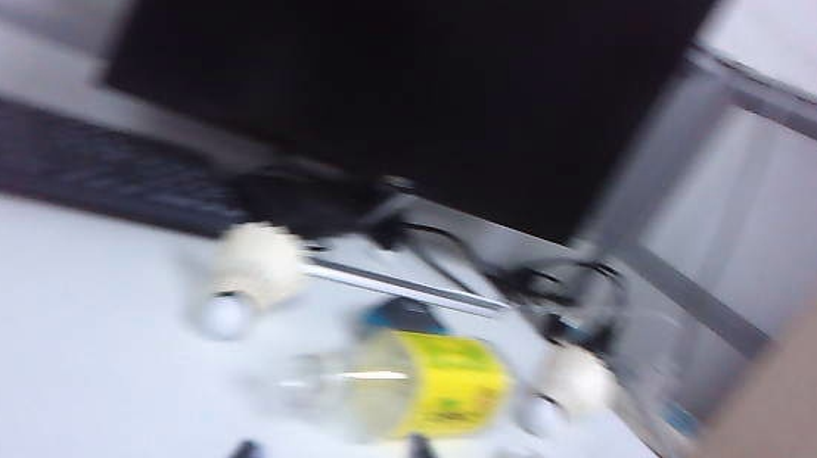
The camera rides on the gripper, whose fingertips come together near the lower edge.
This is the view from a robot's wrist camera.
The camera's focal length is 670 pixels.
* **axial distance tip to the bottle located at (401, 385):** 8.9 inches
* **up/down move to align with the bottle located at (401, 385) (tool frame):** down by 8.4 inches
